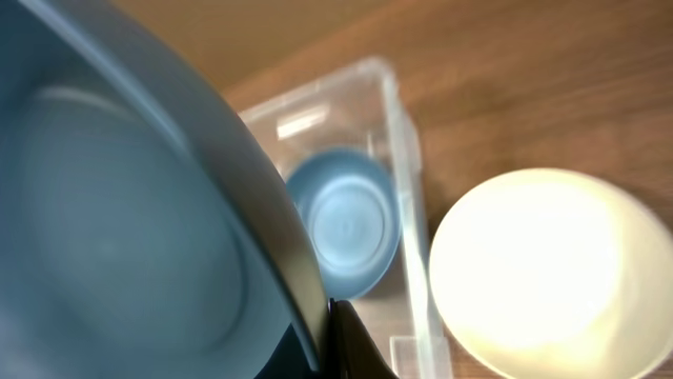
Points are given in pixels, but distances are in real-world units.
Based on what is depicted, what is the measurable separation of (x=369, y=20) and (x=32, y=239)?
21.22 inches

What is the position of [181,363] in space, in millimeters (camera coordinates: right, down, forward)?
(-56, 65, 125)

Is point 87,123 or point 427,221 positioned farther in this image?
point 427,221

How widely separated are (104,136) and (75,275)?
0.061 m

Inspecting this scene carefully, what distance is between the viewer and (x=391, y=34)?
518mm

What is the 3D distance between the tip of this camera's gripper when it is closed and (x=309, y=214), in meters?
0.411

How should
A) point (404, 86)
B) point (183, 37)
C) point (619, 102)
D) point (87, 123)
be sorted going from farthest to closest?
point (183, 37) > point (404, 86) > point (619, 102) > point (87, 123)

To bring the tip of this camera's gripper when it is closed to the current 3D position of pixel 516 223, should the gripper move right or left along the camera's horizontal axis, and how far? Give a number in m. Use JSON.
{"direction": "right", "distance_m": 0.199}

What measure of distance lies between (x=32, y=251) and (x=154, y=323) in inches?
1.99

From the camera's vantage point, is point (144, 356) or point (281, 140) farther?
point (281, 140)

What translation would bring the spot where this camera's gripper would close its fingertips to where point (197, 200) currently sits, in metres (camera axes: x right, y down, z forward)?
(-0.040, -0.031, 0.005)

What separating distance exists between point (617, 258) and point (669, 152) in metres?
0.113

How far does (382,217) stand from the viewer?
446 mm

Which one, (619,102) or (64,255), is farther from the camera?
(619,102)

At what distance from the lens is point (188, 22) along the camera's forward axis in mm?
540

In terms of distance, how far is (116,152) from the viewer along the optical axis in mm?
98

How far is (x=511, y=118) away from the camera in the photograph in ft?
1.321

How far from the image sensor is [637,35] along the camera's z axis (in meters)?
0.354

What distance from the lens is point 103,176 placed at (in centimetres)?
10.4

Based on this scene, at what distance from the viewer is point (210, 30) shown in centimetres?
55.6

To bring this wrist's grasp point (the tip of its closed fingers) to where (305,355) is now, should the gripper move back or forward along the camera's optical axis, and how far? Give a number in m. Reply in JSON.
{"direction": "back", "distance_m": 0.033}

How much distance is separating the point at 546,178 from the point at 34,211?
0.416m

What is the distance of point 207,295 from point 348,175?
0.374 meters

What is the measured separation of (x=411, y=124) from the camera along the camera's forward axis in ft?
1.536

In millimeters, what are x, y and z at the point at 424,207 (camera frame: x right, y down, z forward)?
(116, 25, 435)

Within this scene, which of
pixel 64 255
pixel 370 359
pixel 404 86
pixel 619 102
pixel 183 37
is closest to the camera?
pixel 370 359

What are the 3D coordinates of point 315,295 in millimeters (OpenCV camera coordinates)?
(-4, 23, 73)
